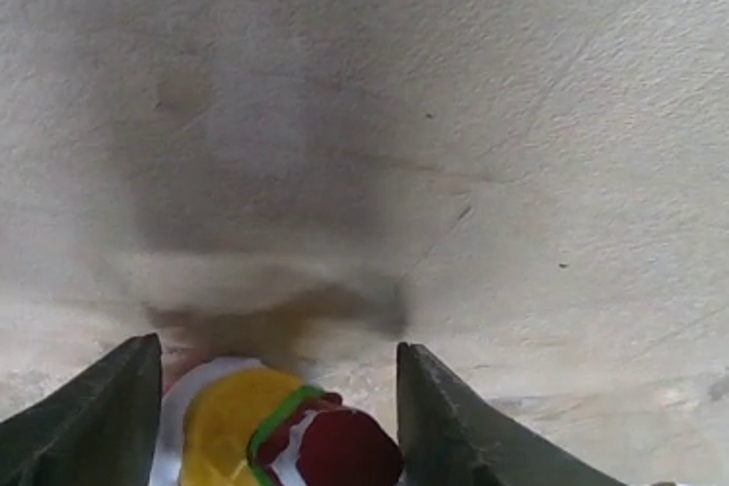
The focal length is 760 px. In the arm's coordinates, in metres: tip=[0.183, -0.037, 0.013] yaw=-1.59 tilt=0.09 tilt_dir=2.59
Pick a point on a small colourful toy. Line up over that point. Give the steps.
Small colourful toy: pixel (263, 457)
Going straight down, the gripper lands at: (275, 351)
Error right in the picture ≈ 0.000 m
Error up in the picture ≈ 0.006 m, ignoring height (the point only appears below the landing spot because of the viewpoint)
Picture right, in the arm's axes = (cos(yaw), sin(yaw)) = (cos(-1.59), sin(-1.59)) = (-0.019, -1.000)
Picture up, in the arm's axes = (-sin(yaw), cos(yaw)) = (1.000, -0.019)
Move = error right × picture right + error up × picture up = 0.000 × (-0.019, -1.000) + 0.006 × (1.000, -0.019) = (0.006, 0.000) m
Goal = tip + move = (0.183, -0.037) + (0.006, 0.000) = (0.189, -0.037) m
Distance to move = √(0.006² + 0.000²) = 0.006 m
Lined up before moving (within 0.02 m)? 0.006 < 0.02, so yes
